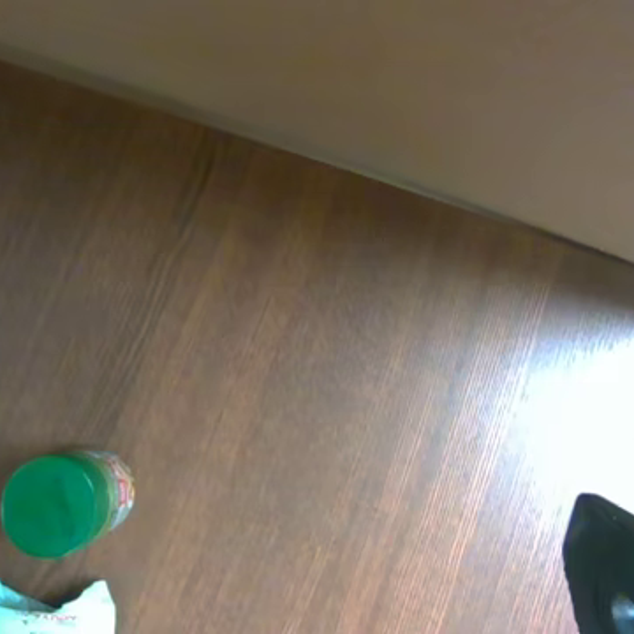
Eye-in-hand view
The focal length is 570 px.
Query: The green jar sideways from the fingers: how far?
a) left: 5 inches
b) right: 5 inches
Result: a) left: 5 inches
